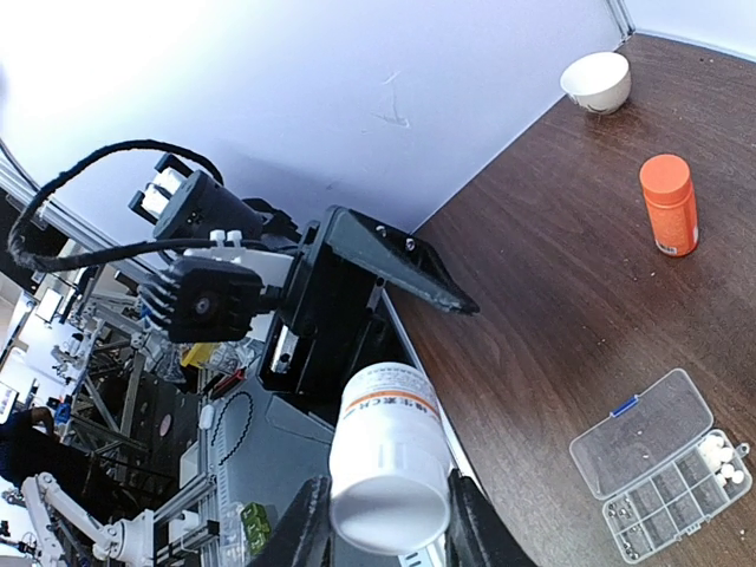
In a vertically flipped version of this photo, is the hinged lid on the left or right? right
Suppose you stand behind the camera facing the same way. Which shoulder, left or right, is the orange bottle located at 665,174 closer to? right
